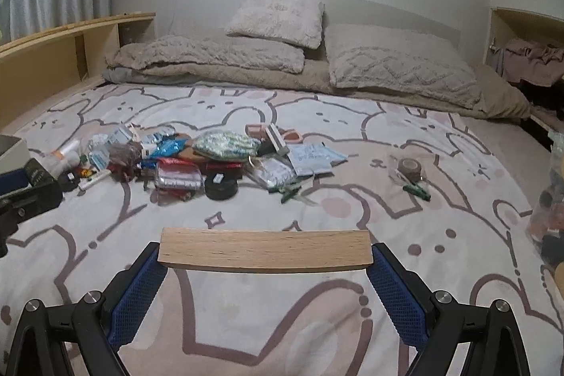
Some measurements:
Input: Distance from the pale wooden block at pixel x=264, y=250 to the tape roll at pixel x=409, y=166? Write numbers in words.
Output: thirty-nine centimetres
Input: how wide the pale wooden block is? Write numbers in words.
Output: two centimetres
